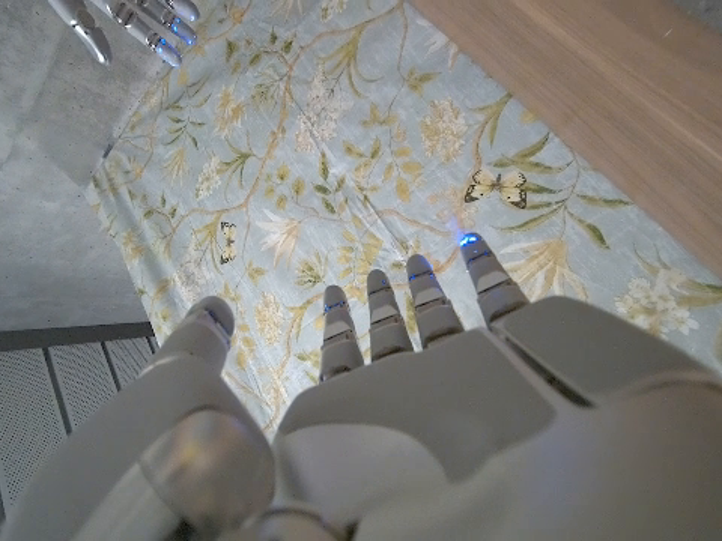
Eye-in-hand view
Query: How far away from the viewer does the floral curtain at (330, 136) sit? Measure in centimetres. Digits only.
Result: 61.1
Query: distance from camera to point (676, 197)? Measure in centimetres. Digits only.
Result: 33.7
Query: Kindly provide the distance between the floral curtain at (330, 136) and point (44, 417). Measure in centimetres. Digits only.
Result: 136.6
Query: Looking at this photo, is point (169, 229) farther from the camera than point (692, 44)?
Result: Yep.
